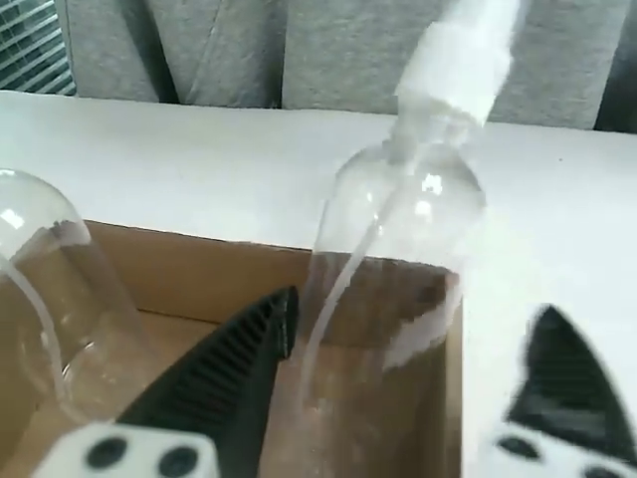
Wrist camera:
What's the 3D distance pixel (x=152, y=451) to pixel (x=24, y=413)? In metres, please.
Approximately 0.147 metres.
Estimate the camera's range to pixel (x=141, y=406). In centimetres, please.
The camera is 8.4 centimetres from pixel (x=141, y=406).
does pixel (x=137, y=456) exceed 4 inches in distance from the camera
No
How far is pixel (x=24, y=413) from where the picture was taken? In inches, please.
Roughly 7.0 inches.
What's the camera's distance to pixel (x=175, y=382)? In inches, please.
Roughly 3.6 inches.
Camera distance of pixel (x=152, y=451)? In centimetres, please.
7.1 centimetres, roughly.
